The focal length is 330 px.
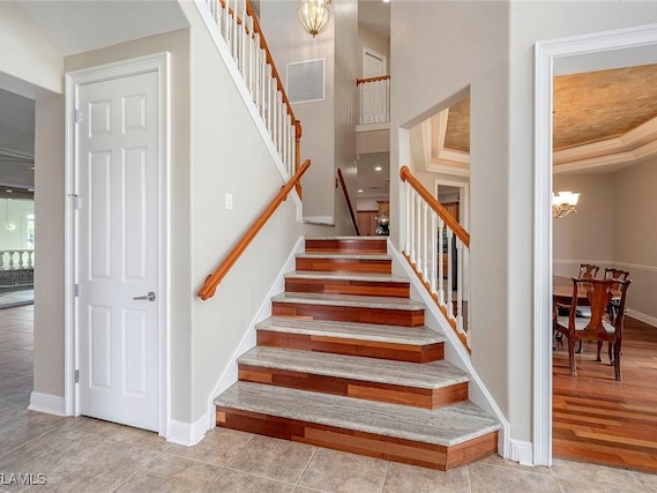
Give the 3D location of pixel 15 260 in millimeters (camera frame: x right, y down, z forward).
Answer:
(-6237, 276, 6801)

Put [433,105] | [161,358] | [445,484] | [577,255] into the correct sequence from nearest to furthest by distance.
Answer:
1. [445,484]
2. [161,358]
3. [433,105]
4. [577,255]

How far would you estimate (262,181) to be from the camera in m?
3.00

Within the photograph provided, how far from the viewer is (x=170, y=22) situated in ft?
6.85

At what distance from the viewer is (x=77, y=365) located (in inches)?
95.9

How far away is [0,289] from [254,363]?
7.18m

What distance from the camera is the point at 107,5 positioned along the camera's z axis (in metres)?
2.05

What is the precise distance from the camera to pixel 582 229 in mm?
6277

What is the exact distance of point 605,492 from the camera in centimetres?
166

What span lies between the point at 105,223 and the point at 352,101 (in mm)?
4807

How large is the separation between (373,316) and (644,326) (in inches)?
194

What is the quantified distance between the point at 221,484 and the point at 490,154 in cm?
243

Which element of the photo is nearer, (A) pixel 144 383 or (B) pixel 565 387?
(A) pixel 144 383

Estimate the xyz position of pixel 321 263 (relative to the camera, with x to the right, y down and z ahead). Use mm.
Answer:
(-70, 184, 3540)

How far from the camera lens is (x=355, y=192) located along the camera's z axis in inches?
251

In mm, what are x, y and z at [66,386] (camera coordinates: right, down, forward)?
(-1886, 1007, 2448)

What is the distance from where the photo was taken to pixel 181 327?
7.01 feet

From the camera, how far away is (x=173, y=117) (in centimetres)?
215

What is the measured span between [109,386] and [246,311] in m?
1.04

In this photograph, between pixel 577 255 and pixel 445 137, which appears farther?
pixel 577 255

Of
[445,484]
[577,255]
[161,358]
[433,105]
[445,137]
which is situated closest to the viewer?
[445,484]

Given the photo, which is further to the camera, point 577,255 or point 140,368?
point 577,255

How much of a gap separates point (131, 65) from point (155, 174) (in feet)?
2.47
